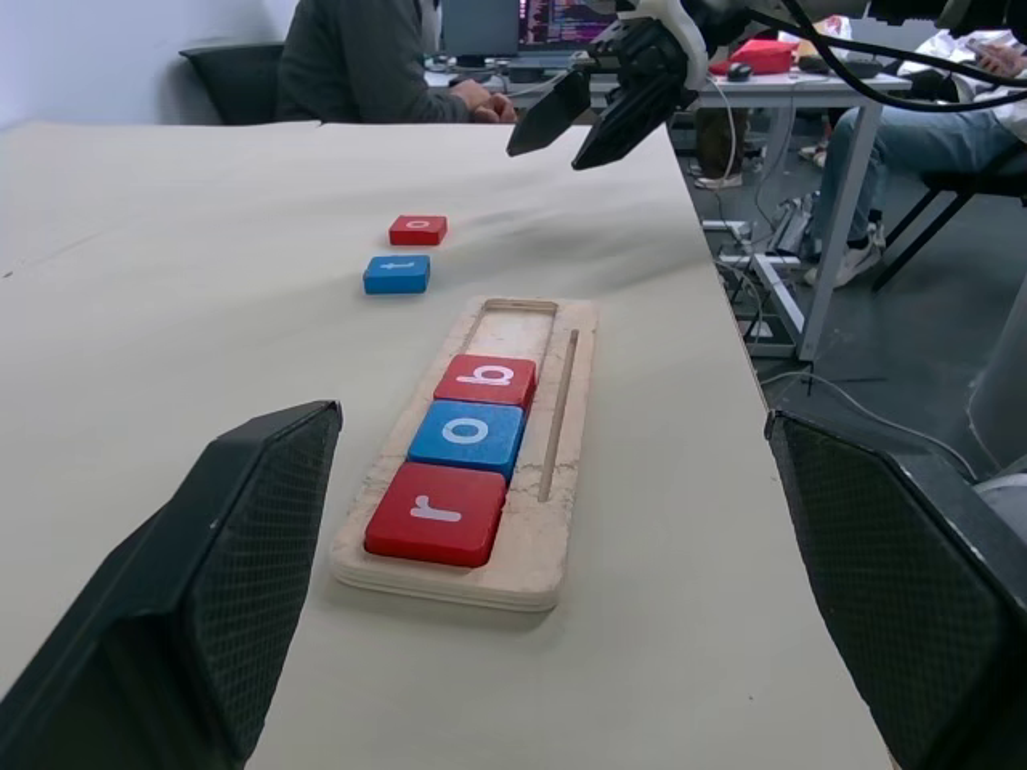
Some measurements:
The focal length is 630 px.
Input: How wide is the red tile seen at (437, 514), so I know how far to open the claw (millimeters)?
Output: About 30 mm.
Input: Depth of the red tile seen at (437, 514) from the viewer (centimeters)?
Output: About 15.6 cm.
